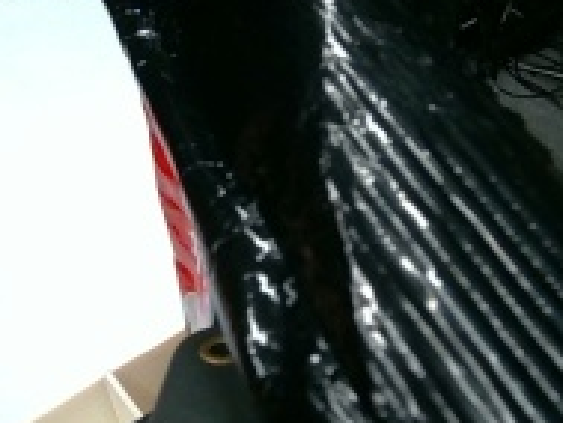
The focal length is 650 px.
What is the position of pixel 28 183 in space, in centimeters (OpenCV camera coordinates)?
(-14.7, -1.7, 38.0)

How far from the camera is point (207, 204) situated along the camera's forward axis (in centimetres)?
6.9

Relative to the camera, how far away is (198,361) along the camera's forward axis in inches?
3.22

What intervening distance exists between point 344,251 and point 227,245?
0.042 ft

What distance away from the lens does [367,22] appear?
0.066 m

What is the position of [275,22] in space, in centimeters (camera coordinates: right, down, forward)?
(-0.1, -2.0, 6.9)

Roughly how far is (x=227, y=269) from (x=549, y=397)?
3.2cm

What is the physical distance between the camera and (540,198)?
0.201 ft

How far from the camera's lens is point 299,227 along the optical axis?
0.207 feet

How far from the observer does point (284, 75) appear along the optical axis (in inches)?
2.65

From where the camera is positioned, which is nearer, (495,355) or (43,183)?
(495,355)

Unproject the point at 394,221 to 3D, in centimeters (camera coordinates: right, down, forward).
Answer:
(1.1, 0.1, 6.0)

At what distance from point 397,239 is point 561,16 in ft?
7.224

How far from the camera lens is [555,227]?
0.197 ft

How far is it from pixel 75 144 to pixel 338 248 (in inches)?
14.85

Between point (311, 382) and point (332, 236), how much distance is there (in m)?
0.013

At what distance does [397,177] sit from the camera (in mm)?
62

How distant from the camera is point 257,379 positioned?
61mm

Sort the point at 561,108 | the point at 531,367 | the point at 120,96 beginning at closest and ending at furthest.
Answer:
the point at 531,367, the point at 120,96, the point at 561,108

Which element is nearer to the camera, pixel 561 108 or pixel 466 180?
pixel 466 180

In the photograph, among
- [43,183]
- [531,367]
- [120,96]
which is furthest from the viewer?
[120,96]
